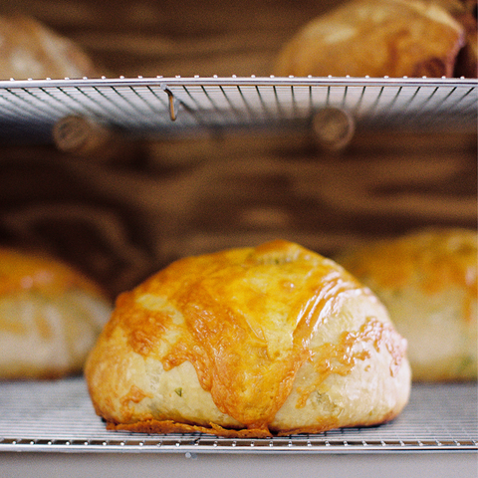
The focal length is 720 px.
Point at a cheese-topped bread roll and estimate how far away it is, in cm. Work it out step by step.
Location: (249, 348)
Edges: (91, 354), (404, 342)
Size in the image = √((404 − 91)² + (354 − 342)²) = 313 px
True size ≈ 15.0 cm
Depth = focal length × true size / size in the image = 720 × 15.0 / 313 = 34.5 cm
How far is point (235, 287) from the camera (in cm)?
35.3
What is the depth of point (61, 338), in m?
0.451
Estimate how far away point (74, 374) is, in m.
0.455
